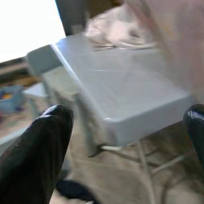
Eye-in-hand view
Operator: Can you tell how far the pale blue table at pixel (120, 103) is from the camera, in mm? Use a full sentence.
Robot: The pale blue table at pixel (120, 103) is at a depth of 262 mm.
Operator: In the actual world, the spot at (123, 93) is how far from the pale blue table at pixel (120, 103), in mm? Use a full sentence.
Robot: A straight line from the spot at (123, 93) to the pale blue table at pixel (120, 103) would be 30 mm long.
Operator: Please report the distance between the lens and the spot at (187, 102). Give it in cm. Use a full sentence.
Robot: Looking through the camera, the spot at (187, 102) is about 25.9 cm away.
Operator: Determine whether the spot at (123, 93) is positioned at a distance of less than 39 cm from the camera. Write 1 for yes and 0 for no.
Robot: 1
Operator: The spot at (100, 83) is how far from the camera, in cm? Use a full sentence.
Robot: The camera sees the spot at (100, 83) at a depth of 33.3 cm.
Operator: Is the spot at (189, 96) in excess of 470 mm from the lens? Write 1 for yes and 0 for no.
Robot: 0
